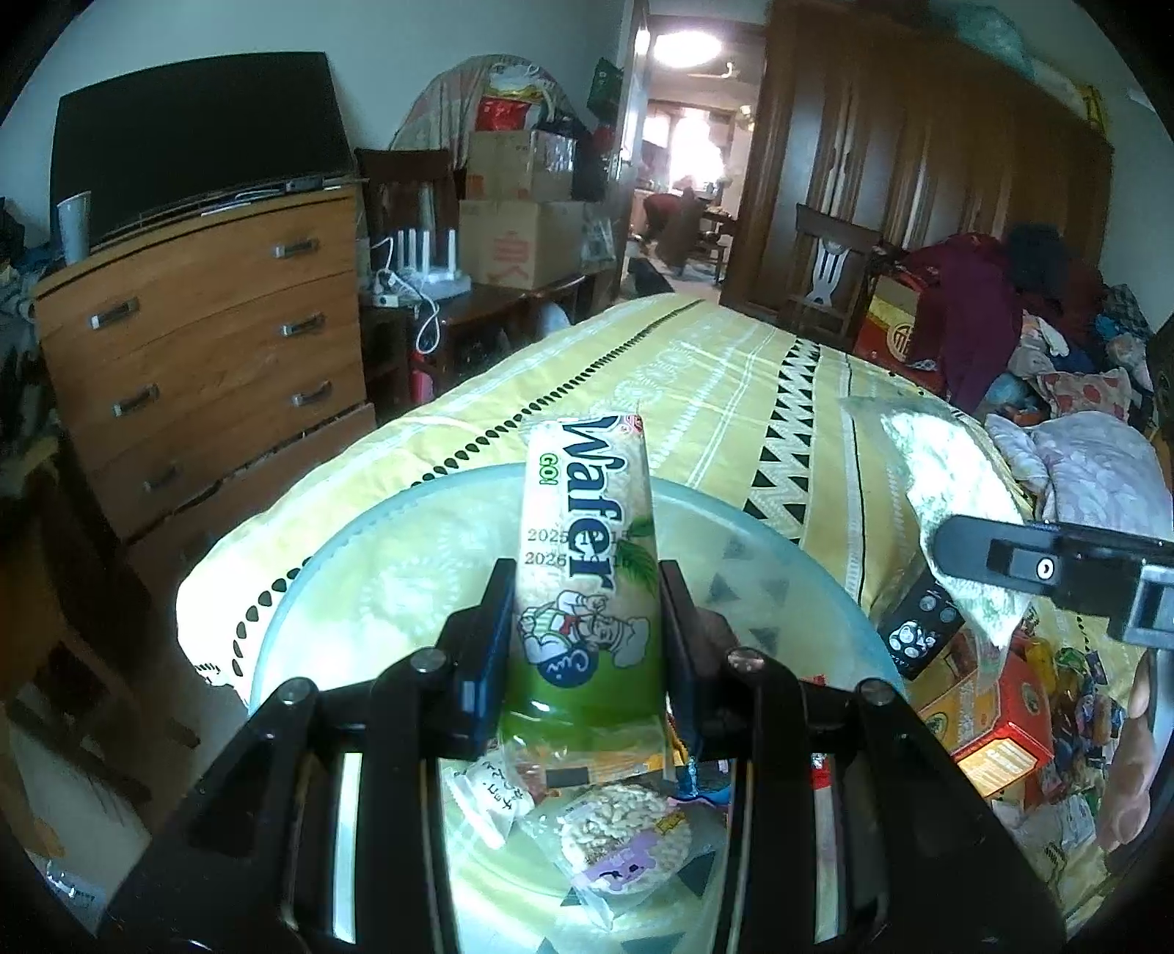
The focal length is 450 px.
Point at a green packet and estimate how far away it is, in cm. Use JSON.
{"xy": [585, 677], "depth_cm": 8.9}
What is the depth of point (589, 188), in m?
1.790
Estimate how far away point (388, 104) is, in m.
1.049
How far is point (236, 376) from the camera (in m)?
0.739
